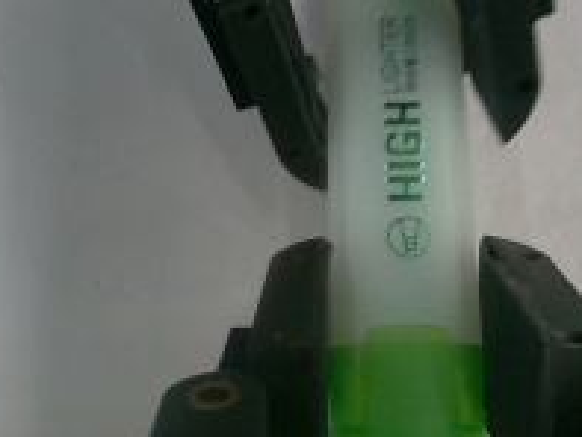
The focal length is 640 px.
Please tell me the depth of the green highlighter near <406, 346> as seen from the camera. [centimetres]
7.7

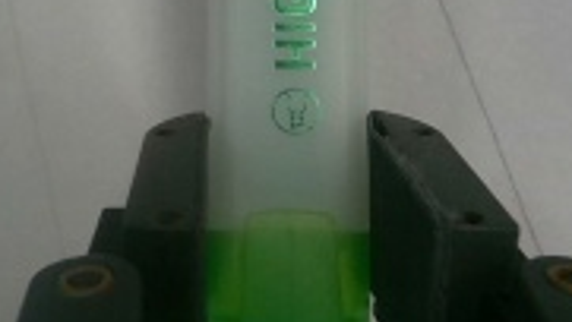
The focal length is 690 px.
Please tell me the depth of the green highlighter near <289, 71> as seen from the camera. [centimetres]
8.4

